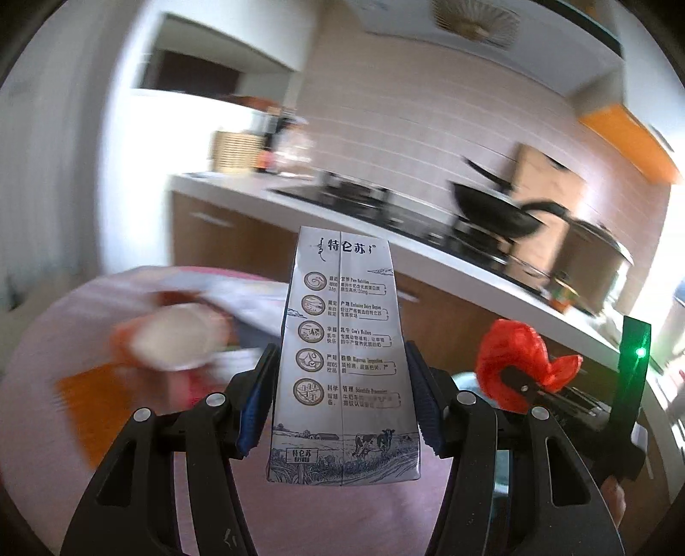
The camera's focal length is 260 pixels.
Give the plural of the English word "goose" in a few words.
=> Geese
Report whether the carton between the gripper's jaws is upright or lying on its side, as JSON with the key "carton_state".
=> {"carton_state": "upright"}
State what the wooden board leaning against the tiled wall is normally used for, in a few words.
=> Cutting food on
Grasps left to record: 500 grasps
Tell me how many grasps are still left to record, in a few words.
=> 500 grasps
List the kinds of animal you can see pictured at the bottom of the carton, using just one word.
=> Cow
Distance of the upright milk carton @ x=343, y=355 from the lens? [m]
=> About 0.106 m.
